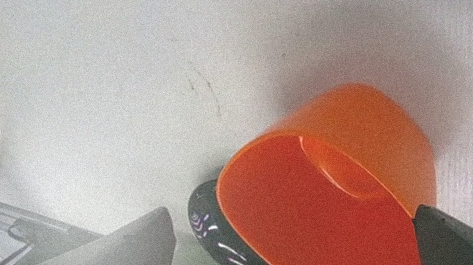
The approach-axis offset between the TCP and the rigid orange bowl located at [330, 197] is 84 mm.
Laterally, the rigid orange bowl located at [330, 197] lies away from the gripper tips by 23 mm right.
